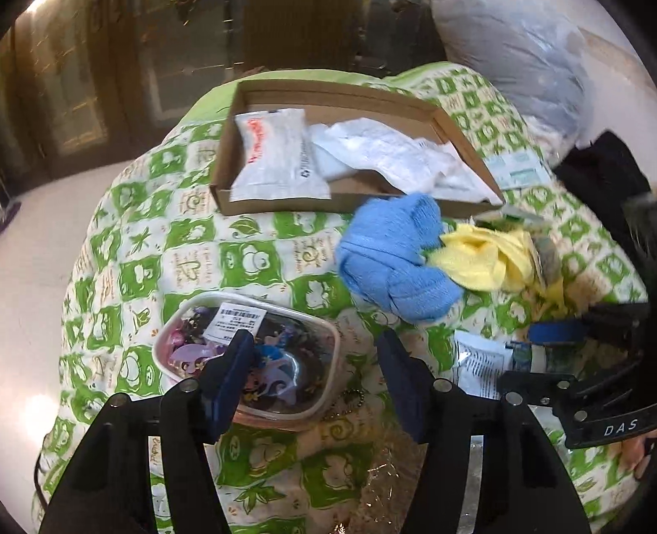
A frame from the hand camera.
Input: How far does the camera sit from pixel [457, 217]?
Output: It's 25.5 cm away.
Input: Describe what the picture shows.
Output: Black gripper jaws are in front of a surface draped in green-and-white patterned fabric, which holds an open cardboard box, a clear plastic tub, blue and yellow cloths and several packets.
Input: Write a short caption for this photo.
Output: Black grippers reach over a green-and-white patterned cover scattered with household items.
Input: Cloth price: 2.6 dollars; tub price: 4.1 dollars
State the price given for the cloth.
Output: 2.6 dollars
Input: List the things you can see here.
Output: There is an open cardboard box with white packets, a clear plastic tub of small dark and purple items, a blue cloth, a yellow cloth, other small packets, a patterned cover and black grippers.
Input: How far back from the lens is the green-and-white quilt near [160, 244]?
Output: That's 18.3 cm.
